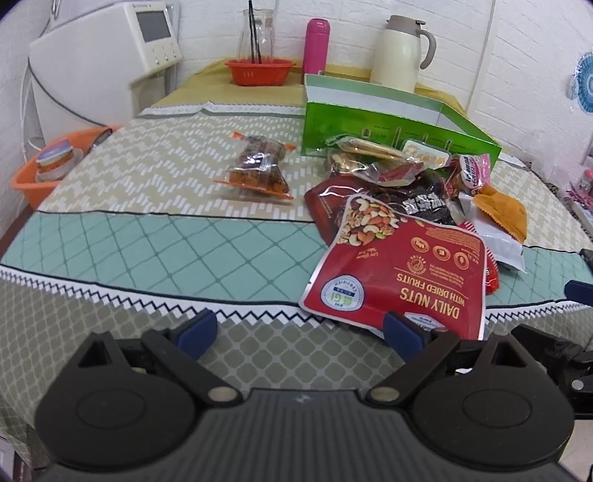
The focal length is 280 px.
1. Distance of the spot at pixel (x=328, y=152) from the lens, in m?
0.272 meters.
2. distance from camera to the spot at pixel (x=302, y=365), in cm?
14.4 centimeters.
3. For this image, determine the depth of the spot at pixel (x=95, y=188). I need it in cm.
24.0 centimeters.
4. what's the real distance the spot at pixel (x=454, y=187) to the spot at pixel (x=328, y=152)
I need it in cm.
15.4 centimeters.
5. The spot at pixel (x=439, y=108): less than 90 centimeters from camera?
Yes.
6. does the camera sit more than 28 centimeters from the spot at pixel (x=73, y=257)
No.
